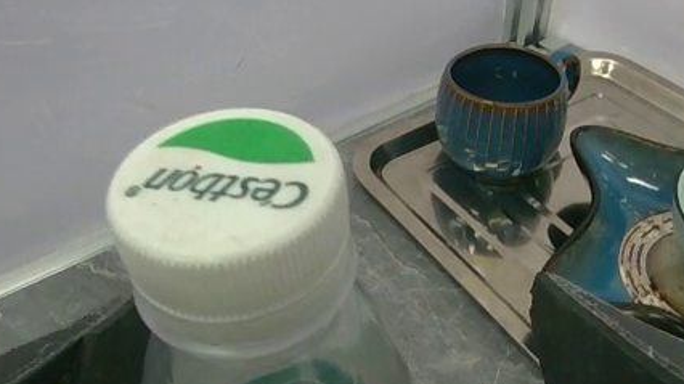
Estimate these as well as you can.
Were both items moved onto the same ray from the camera without changing their distances, which would be the occluded one, the dark blue cup or the white bottle cap near (227,206)? Return JSON.
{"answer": "the dark blue cup"}

If a lidar swept both from the same distance, which of the white bottle cap near (227,206) or the dark blue cup would it hit with fewer beams? Return JSON.
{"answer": "the white bottle cap"}

With a horizontal ruler's zero at the left edge of the photo, which has the smaller reading, the white bottle cap near (227,206) or the dark blue cup? Return JSON.
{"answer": "the white bottle cap"}

If a cover slid in from the right edge of the image, would the dark blue cup be hidden after or before the white bottle cap near (227,206)? Return JSON.
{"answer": "before"}

Flicking between left and right images of a stereo camera here, which would appear to jump less: the dark blue cup or the white bottle cap near (227,206)? Return JSON.
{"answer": "the dark blue cup"}

Which one is the better candidate to cover up the other by being placed over it, the dark blue cup or the white bottle cap near (227,206)? Return JSON.
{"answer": "the dark blue cup"}

